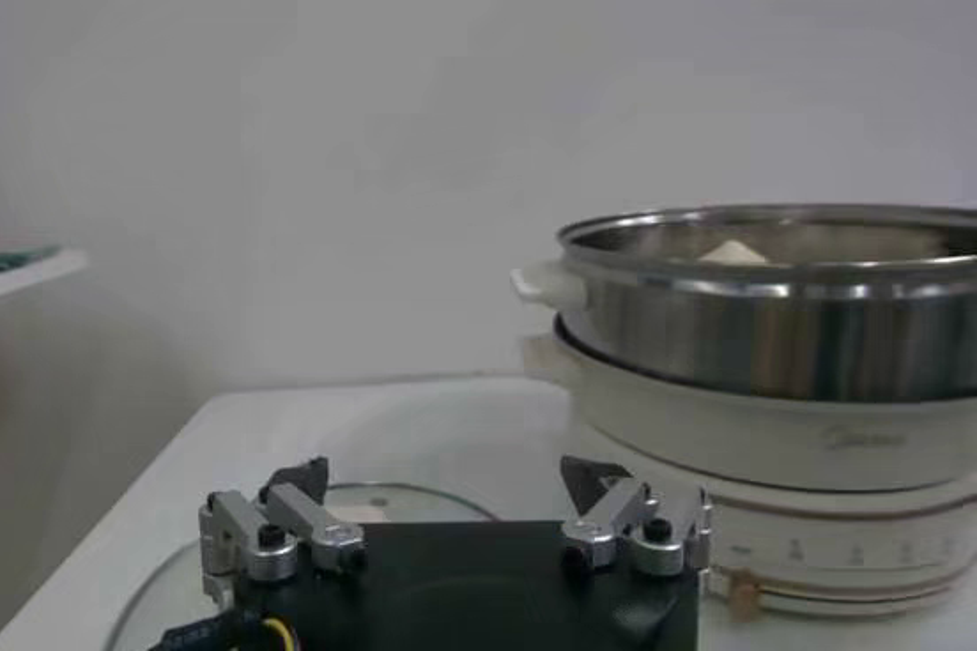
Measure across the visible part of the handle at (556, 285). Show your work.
True size: about 4.6 cm
Opposite edges: (515, 289), (584, 283)
Size in pixels = sqrt((584 - 515)^2 + (289 - 283)^2) = 69 px
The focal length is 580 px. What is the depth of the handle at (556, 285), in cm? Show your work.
Depth = focal length * true size / size in pixels = 580 * 4.6 / 69 = 38.7 cm
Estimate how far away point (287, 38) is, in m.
0.66
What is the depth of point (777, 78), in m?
0.66
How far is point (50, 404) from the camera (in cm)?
79.5
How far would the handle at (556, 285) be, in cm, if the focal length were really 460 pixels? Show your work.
Depth = focal length * true size / size in pixels = 460 * 4.6 / 69 = 30.7 cm
